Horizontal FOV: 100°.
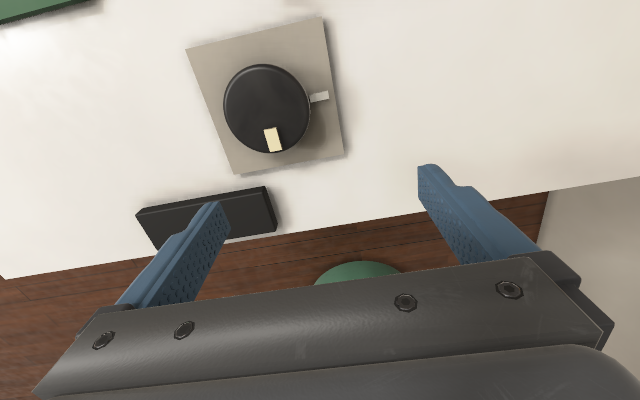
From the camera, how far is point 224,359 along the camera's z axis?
2.11 inches

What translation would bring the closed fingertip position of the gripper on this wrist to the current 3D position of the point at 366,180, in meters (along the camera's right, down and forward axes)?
(0.049, -0.020, 0.122)

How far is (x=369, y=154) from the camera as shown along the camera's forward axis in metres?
0.26

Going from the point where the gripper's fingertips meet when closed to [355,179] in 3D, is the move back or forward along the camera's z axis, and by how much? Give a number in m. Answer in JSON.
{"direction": "forward", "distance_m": 0.122}

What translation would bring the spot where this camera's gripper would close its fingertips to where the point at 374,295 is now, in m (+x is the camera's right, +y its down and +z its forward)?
(0.013, 0.022, -0.093)

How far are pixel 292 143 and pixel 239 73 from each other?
0.207ft

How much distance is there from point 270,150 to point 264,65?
0.204 feet

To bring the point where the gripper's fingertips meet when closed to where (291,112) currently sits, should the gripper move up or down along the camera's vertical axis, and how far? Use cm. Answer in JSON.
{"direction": "up", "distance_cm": 6.7}

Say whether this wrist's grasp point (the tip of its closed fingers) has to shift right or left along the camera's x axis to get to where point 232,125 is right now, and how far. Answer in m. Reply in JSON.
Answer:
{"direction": "left", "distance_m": 0.068}

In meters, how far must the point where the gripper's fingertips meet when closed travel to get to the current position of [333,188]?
0.13

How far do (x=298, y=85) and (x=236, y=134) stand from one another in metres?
0.06

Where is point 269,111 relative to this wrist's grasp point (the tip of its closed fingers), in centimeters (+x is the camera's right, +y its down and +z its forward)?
(-3.8, -6.8, 5.4)

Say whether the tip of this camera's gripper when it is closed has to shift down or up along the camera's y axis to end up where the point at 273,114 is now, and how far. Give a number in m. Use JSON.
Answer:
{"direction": "up", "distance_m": 0.066}

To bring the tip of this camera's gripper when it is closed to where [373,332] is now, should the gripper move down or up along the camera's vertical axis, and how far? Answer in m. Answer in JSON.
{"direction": "down", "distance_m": 0.026}

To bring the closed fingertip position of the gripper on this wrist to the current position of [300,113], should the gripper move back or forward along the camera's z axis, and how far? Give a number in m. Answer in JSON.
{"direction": "forward", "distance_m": 0.055}

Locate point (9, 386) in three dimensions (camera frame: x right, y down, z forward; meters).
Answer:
(-2.180, 1.309, 1.879)

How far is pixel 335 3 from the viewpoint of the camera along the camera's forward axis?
203 mm

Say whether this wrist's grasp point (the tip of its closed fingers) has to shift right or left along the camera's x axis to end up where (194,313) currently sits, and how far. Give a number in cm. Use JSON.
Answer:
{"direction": "left", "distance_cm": 3.0}

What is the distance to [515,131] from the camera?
0.25m

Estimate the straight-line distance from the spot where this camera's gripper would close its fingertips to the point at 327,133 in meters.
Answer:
0.11
